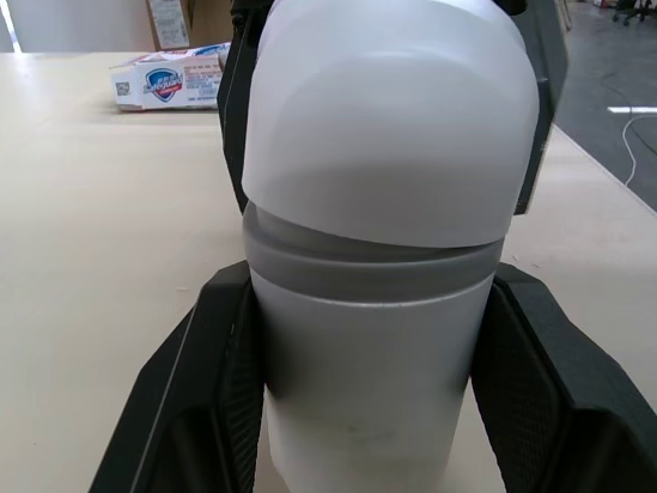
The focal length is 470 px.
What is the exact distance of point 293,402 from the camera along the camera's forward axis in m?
0.081

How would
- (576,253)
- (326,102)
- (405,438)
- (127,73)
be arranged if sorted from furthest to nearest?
(127,73) > (576,253) > (405,438) > (326,102)

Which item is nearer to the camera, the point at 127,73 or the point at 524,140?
the point at 524,140

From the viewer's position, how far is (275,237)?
0.223 feet

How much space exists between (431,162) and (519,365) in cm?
3.3

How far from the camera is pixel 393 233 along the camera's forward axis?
63 mm

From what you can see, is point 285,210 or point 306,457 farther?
point 306,457

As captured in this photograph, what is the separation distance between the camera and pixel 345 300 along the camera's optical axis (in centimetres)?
6.7

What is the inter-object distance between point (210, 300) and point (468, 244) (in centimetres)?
4.0

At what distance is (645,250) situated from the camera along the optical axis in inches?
7.93

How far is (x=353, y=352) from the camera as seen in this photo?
7.1cm

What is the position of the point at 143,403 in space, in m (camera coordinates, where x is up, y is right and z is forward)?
(-0.021, -0.025, 0.062)

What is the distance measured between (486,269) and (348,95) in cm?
3.3

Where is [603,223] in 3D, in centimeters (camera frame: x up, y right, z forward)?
(1.1, 13.0, 22.3)

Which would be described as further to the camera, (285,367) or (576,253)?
(576,253)

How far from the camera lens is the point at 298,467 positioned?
0.091m

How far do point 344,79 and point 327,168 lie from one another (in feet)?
0.038

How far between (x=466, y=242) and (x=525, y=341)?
0.056 ft

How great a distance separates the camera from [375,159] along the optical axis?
6.1 centimetres

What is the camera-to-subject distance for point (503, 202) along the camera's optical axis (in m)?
0.067

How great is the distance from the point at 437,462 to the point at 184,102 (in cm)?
34.0

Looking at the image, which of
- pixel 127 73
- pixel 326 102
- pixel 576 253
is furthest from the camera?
pixel 127 73

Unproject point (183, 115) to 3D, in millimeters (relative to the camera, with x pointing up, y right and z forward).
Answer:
(104, -115, 369)
